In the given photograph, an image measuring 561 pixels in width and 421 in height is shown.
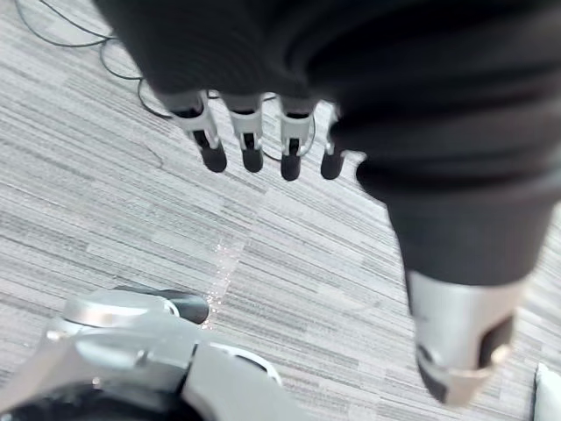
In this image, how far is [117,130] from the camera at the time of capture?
585 millimetres

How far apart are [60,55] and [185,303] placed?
602 millimetres

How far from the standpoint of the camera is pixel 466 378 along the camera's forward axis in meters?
0.092

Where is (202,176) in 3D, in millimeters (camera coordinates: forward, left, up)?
(621, 202, 98)

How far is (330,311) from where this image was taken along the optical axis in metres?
0.677

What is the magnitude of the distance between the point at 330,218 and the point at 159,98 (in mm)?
633

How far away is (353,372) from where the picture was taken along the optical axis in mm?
679

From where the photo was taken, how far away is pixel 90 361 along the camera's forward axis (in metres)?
0.088

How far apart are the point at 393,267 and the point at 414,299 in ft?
2.351

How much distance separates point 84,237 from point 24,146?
0.717 feet

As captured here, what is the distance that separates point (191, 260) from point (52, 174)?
0.326 m

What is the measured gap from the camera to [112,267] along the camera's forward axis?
21.42 inches

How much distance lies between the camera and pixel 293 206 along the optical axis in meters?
0.682

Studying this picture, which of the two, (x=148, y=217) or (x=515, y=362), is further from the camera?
(x=515, y=362)

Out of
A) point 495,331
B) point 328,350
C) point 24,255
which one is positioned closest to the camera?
point 495,331

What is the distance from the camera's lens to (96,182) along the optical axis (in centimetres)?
55.9

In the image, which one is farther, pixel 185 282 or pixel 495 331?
pixel 185 282

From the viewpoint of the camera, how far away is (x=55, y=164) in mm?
542

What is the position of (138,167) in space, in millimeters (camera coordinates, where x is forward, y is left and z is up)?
(586, 331, 114)

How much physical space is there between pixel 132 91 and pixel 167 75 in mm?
670

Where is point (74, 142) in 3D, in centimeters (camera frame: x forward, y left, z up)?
(55.8, 45.2, 16.0)

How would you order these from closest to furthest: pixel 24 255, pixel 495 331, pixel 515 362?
pixel 495 331 → pixel 24 255 → pixel 515 362

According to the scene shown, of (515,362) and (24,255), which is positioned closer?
(24,255)
